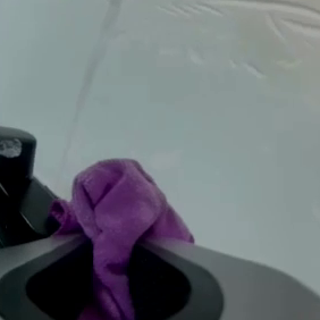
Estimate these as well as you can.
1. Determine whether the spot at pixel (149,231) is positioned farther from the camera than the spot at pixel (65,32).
no
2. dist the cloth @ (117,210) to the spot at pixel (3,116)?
Just about 20.0 cm.
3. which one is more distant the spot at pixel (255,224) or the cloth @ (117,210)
The spot at pixel (255,224), it's more distant.
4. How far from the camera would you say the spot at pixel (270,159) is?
Depth: 10.5 cm.
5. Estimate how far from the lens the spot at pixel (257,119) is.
Approximately 10.4 cm.
